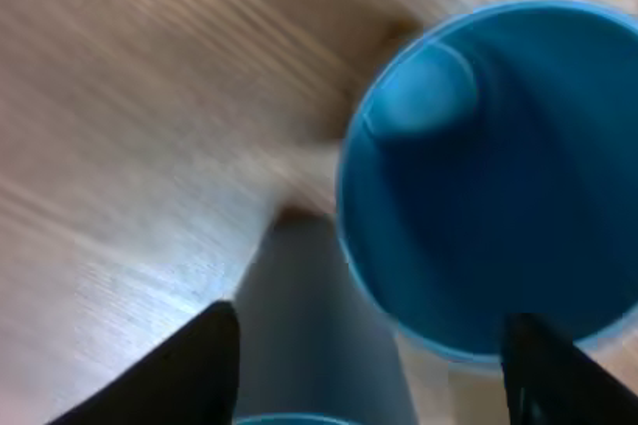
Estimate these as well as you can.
How far forward, along the gripper's axis, is the light blue cup from the tips of the jaws, in centimetres?
Answer:
7.3 centimetres
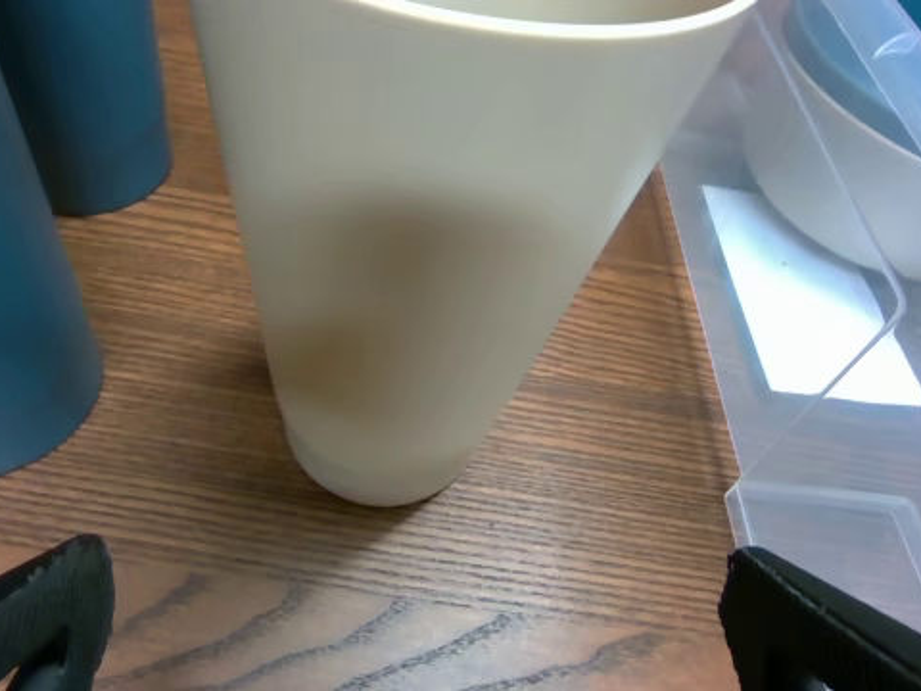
How far forward, along the gripper's axis, is the container at (908, 396) from the tips of the jaws, in centimetres?
Answer:
6.2 centimetres
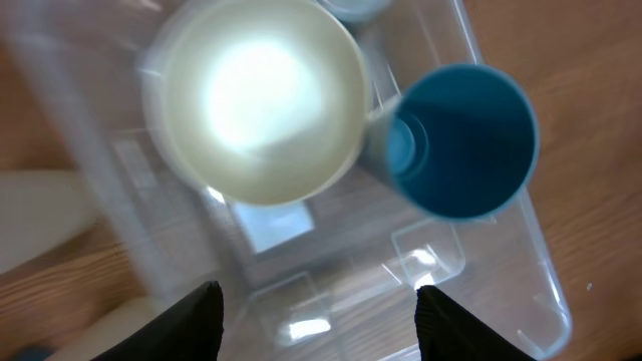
How far forward, along the gripper's axis, is the container at (319, 286) from the tips of the jaws, in centimetres?
Answer:
21.7 centimetres
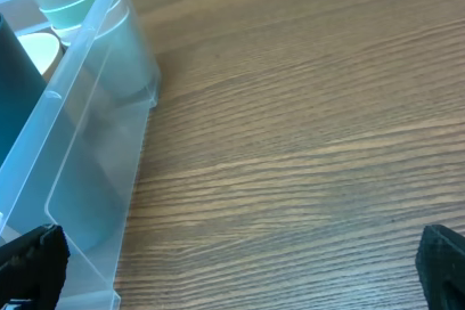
How far forward, along the gripper's axis, is the container at (107, 135) from the tips of the jaws, in centimetres?
Answer:
18.6 centimetres
